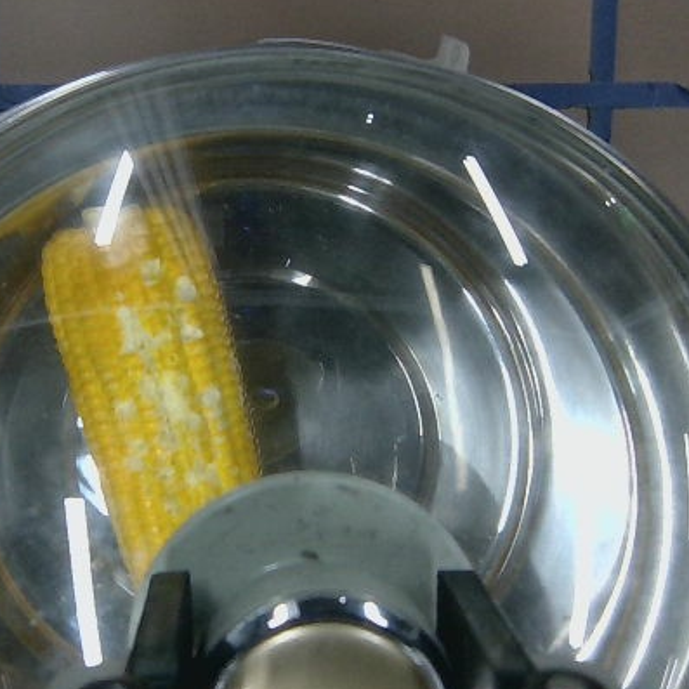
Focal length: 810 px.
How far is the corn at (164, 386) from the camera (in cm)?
23.8
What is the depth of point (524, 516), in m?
0.247
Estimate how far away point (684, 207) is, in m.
0.321
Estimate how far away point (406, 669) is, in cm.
12.7
